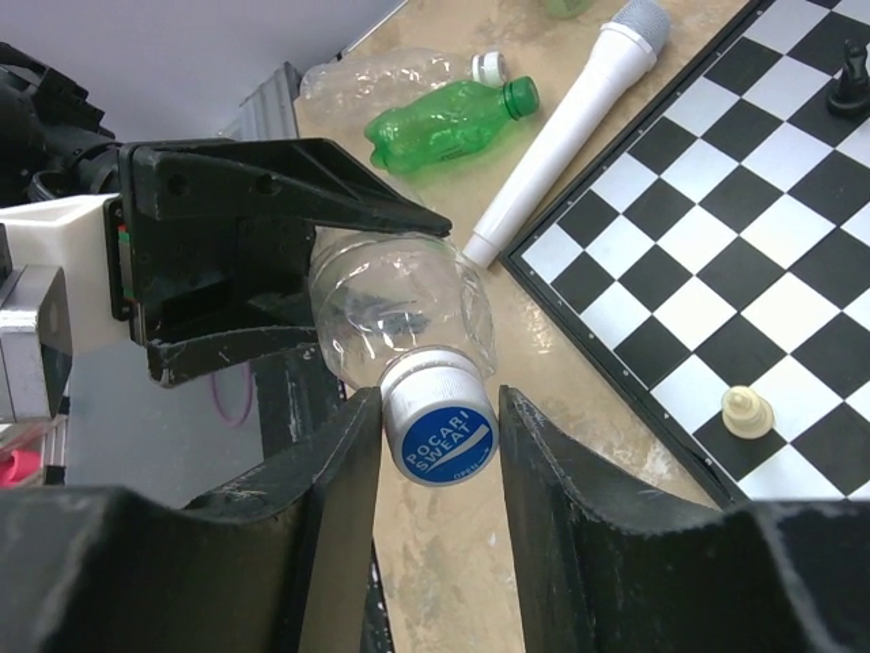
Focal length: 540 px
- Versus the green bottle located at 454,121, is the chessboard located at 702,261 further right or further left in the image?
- Right.
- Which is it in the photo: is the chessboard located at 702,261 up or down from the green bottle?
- Down.
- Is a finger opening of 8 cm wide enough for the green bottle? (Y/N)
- Y.
